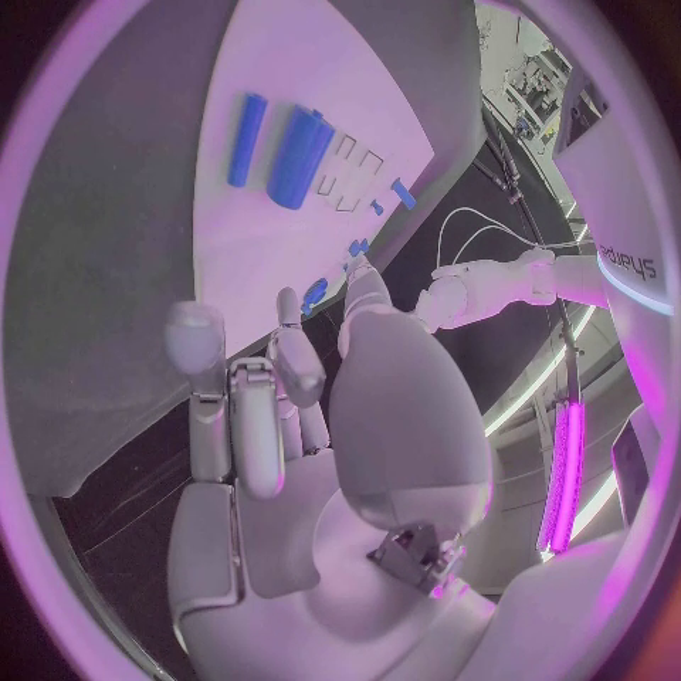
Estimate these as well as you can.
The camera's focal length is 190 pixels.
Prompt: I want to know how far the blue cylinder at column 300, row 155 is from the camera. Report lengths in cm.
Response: 10.9 cm.

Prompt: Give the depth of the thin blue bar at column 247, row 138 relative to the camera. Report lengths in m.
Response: 0.083 m.

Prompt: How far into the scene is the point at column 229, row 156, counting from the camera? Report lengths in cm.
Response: 9.4 cm.

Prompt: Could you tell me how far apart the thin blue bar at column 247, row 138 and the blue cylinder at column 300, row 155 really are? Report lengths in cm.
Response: 3.9 cm.

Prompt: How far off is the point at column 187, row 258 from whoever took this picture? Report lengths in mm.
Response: 132 mm.

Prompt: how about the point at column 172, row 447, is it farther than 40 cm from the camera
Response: Yes.

